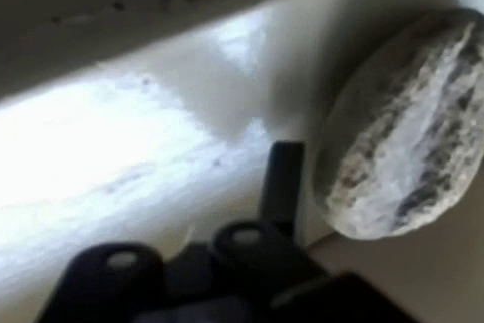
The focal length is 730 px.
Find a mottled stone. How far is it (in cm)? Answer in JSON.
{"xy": [413, 110], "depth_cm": 14.6}
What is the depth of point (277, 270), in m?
0.11
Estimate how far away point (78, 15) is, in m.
0.14
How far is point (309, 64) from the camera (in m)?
0.16
